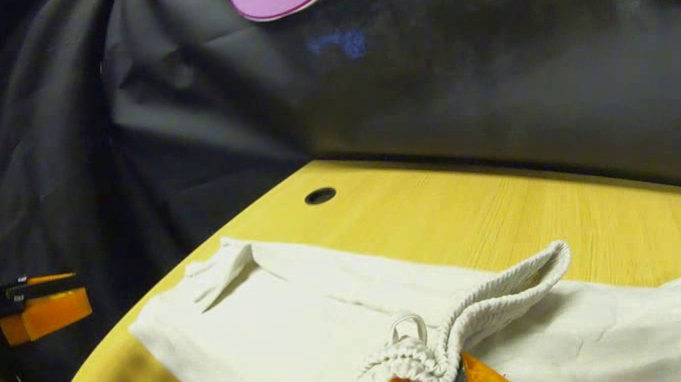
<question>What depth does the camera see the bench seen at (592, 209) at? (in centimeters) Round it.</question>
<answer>about 32 centimeters</answer>
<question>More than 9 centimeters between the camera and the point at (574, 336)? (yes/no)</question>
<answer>yes</answer>
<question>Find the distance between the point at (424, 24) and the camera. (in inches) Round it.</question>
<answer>about 16 inches</answer>
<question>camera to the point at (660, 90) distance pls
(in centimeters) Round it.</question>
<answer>about 25 centimeters</answer>
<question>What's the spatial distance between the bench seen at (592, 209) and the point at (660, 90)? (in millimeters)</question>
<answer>about 235 millimeters</answer>
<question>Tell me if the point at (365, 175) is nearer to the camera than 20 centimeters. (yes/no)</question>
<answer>no</answer>
